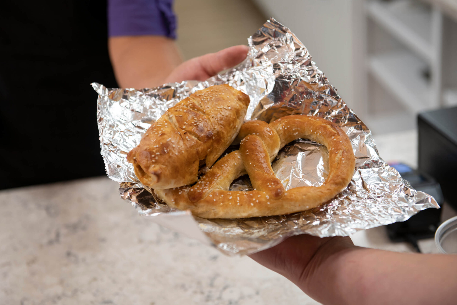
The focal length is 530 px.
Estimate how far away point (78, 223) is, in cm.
60.8
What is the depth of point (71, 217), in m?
0.619
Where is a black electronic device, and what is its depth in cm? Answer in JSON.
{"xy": [421, 218], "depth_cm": 52.0}
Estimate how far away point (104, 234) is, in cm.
59.0
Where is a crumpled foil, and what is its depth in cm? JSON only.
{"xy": [295, 163], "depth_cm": 49.6}
